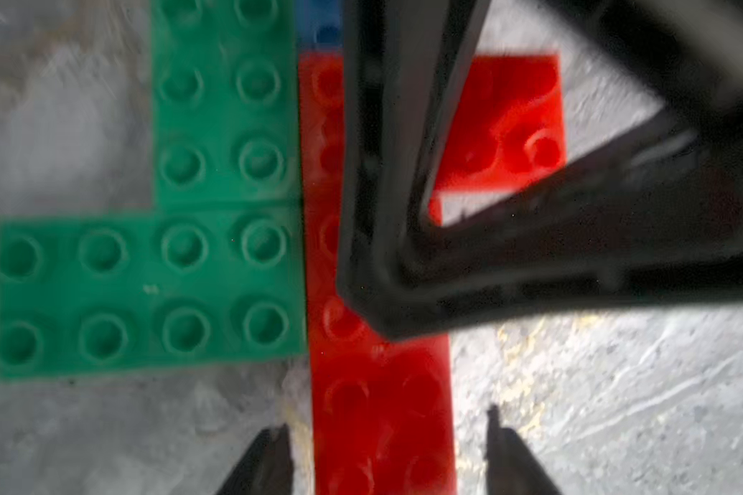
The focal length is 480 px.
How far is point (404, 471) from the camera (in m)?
0.104
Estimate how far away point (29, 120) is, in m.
0.136
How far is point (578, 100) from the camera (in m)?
0.157
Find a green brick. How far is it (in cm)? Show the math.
Pixel: (226, 156)
Edge pixels: (152, 59), (295, 55)
Size in the image = √((295 − 152)² + (59 − 55)²) = 143 px
Real size ≈ 3.1 cm
Depth = focal length × real size / size in the image = 480 × 3.1 / 143 = 10.4 cm
